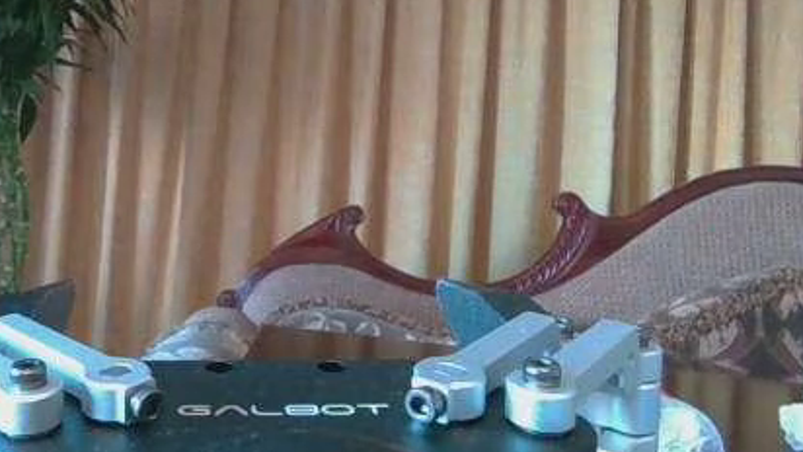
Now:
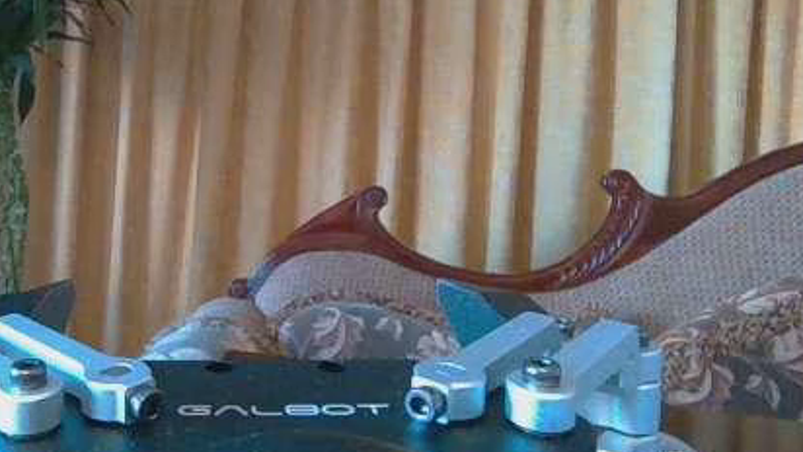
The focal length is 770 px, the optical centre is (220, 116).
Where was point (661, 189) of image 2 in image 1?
[604, 210]
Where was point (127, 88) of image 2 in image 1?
[117, 112]
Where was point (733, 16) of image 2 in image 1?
[666, 58]
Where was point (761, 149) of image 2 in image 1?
[689, 175]
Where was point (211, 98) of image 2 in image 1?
[196, 123]
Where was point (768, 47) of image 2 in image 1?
[696, 86]
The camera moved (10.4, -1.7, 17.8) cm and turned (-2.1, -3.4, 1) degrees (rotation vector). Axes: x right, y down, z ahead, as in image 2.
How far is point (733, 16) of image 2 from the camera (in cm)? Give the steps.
In image 1: (666, 58)
Lens distortion: small
Corrected for the turn = (666, 58) rotated by (2.1, 3.4, -1) degrees = (730, 18)
Shift in x = 730 - 733 = -3 px, too small to triangulate
Depth ≈ 221.5 cm
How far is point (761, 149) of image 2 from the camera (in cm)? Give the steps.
In image 1: (689, 175)
Lens distortion: small
Corrected for the turn = (689, 175) rotated by (2.1, 3.4, -1) degrees = (754, 140)
Shift in y = 140 - 149 = -9 px, too small to triangulate
Depth ≈ 221.7 cm
